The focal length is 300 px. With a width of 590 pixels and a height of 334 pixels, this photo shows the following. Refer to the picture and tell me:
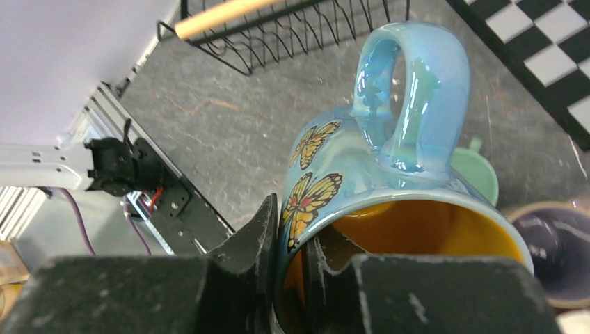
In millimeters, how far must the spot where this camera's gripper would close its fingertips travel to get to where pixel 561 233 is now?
292

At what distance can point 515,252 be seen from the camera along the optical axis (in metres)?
0.10

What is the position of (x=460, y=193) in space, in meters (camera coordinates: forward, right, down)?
(0.086, 0.048, 0.007)

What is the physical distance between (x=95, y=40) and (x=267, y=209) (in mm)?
752

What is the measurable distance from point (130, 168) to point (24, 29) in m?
0.36

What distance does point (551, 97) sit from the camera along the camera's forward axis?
0.34 metres

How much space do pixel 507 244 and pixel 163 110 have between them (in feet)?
2.13

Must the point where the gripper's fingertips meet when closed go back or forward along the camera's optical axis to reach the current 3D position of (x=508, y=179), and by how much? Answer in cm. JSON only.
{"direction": "forward", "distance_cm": 22.6}

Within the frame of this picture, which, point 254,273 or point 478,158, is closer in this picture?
point 254,273

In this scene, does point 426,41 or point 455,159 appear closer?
point 426,41

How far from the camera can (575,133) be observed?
34.3 cm

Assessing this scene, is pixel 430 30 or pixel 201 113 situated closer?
pixel 430 30

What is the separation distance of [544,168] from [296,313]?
1.321 ft

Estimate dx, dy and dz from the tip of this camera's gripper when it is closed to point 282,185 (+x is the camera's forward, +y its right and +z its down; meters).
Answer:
(0.349, -0.017, 0.012)

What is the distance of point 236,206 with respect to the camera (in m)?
0.53

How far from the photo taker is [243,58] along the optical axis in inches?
22.16

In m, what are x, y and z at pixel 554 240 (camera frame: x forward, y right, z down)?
(0.291, 0.254, 0.071)

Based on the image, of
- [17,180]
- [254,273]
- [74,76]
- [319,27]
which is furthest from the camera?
[74,76]

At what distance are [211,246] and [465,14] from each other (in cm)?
53.2

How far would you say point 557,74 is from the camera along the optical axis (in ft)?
1.12

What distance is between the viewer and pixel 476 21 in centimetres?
39.1

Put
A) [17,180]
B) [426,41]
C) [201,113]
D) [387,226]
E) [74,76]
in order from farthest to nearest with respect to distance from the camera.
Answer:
[74,76], [201,113], [17,180], [387,226], [426,41]

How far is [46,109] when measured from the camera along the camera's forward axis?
675 millimetres

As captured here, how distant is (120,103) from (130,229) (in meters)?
0.29

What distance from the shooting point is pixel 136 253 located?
604mm

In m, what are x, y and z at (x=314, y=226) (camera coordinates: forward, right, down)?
(0.090, 0.006, 0.017)

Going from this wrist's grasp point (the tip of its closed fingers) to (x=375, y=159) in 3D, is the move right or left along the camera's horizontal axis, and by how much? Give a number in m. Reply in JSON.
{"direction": "right", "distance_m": 0.029}
